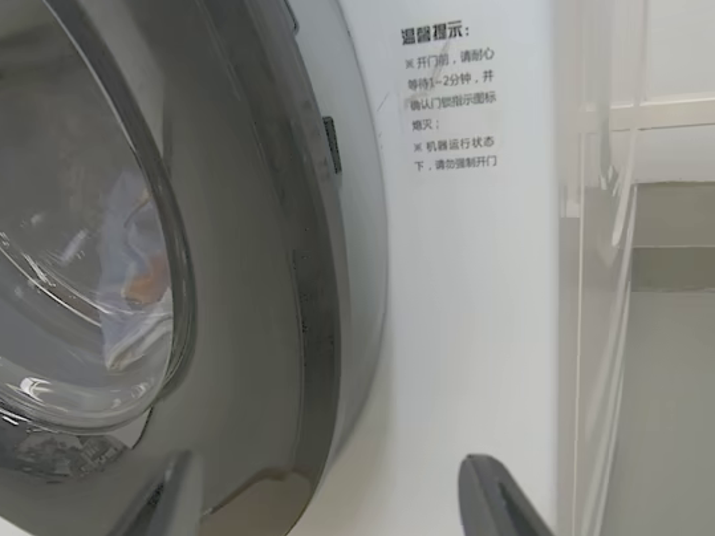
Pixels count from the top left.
<question>The printed notice: which way does the washing machine at (x=196, y=89) have to move to get there, right or left?</question>
<answer>Right</answer>
<question>With the gripper camera view in mind, would the printed notice be narrower than 1 centimeter?</question>
<answer>Nope</answer>
